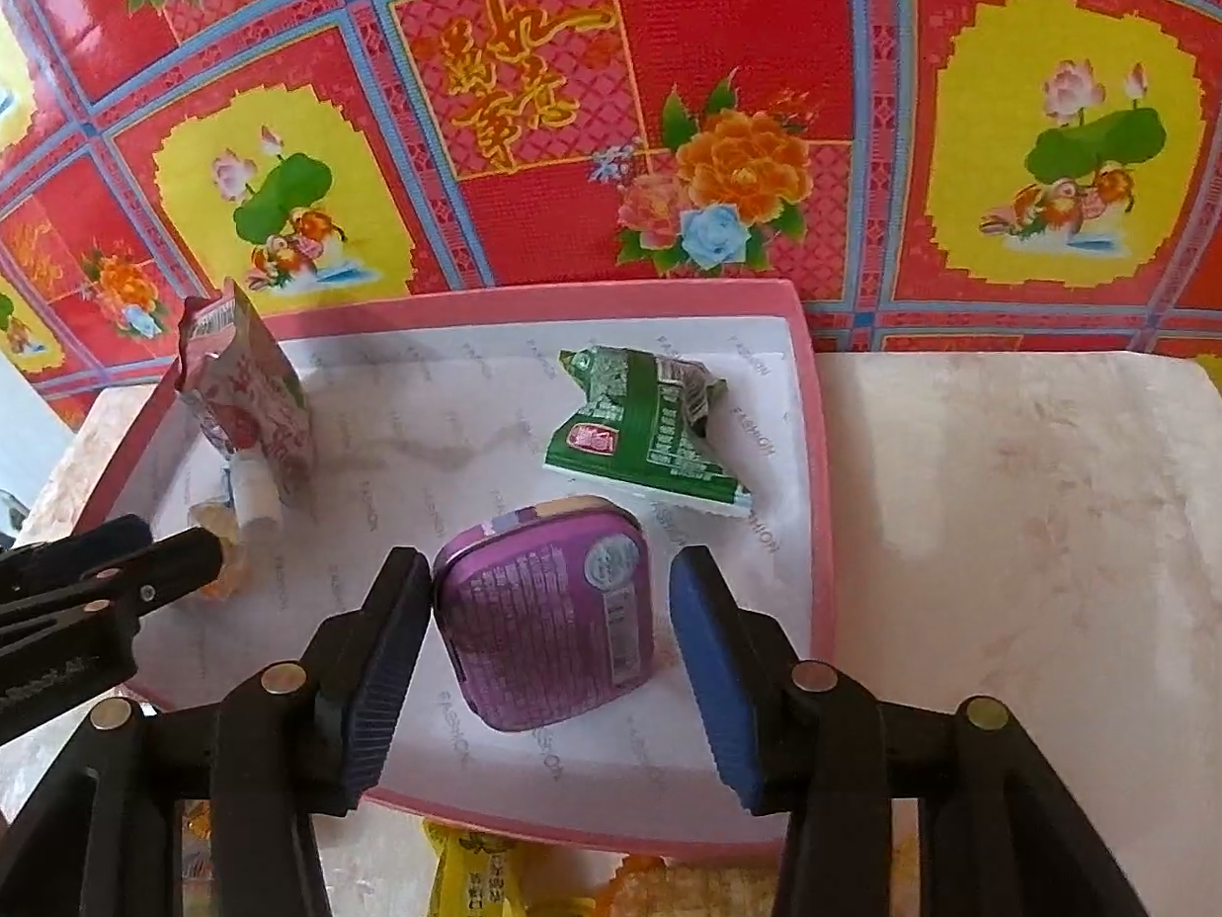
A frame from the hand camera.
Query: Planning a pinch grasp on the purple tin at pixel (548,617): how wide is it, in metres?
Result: It measures about 0.045 m.
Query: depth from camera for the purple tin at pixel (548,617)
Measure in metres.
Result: It's roughly 0.119 m from the lens.
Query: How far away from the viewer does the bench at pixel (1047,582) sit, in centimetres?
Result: I'd estimate 12.8 cm.
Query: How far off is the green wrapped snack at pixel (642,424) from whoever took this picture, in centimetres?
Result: The depth is 15.9 cm.
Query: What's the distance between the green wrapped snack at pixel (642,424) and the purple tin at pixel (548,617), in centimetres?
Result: Estimated: 6.0 cm.
